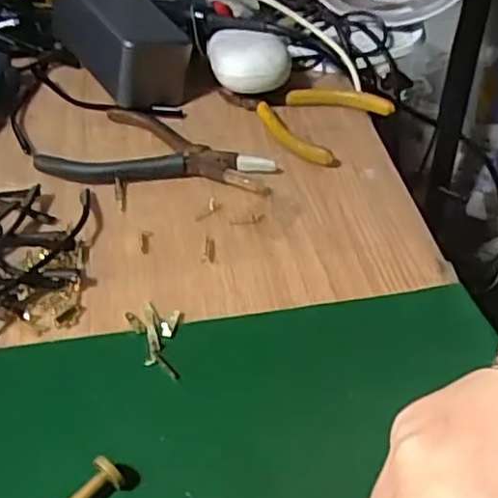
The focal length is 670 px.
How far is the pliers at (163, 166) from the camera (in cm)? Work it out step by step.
Edges: (33, 153), (275, 173)
Physical size parallel to the image plane ≈ 16.1 cm
Size in the image = √((275 − 33)² + (173 − 153)²) = 243 px
Distance from the camera = focal length × physical size / size in the image = 670 × 16.1 / 243 = 44.4 cm
